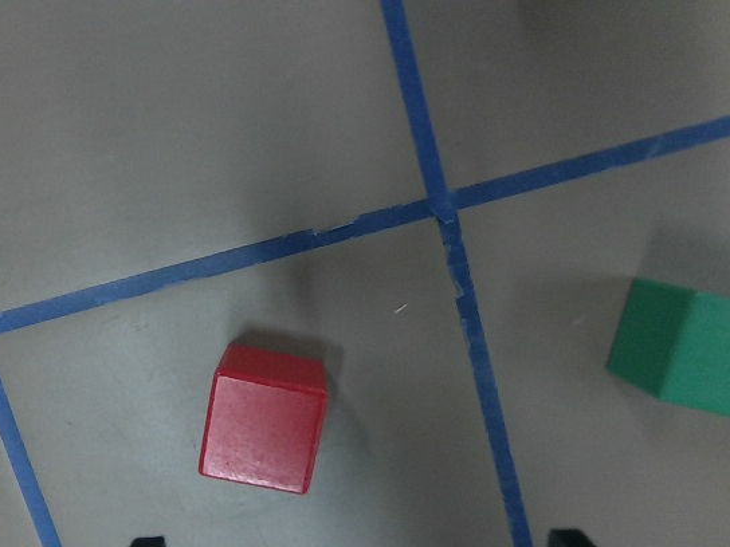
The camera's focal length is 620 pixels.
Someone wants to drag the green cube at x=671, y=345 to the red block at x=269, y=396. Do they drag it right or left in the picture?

left

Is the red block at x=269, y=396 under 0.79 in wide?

no

